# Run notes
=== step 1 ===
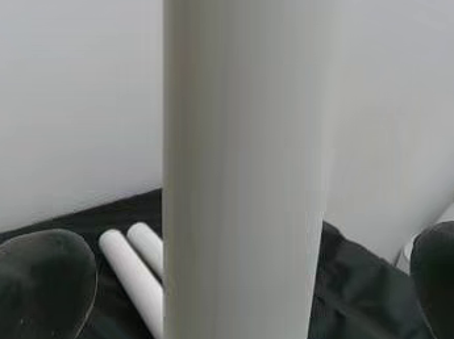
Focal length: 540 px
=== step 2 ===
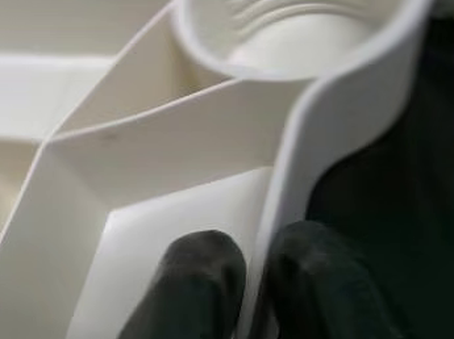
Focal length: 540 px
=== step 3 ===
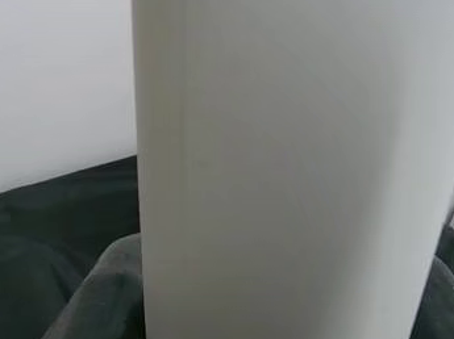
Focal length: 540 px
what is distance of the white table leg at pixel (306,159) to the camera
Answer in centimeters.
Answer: 5.4 centimeters
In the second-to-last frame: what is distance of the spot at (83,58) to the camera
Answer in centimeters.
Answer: 17.6 centimeters
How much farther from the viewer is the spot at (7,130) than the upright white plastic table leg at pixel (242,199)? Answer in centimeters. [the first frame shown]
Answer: 41.6 centimeters
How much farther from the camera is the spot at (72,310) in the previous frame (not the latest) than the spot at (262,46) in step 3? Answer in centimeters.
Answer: 7.9 centimeters
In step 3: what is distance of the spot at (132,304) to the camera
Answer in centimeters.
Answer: 6.7 centimeters
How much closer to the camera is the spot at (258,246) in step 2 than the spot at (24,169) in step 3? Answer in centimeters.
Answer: 38.8 centimeters
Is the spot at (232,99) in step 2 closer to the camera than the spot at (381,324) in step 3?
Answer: no
